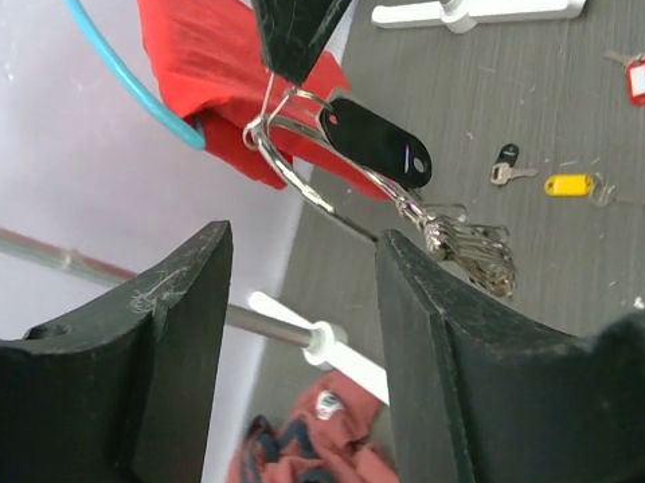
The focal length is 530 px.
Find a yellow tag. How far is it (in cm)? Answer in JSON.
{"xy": [573, 185], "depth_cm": 51.2}
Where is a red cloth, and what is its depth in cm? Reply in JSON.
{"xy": [199, 32], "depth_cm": 47.7}
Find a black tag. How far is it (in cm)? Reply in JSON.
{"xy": [370, 140], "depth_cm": 18.0}
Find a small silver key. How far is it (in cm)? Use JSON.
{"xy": [501, 172], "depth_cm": 58.2}
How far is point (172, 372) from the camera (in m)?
0.09
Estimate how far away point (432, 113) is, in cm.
71.0
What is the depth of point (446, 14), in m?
0.71
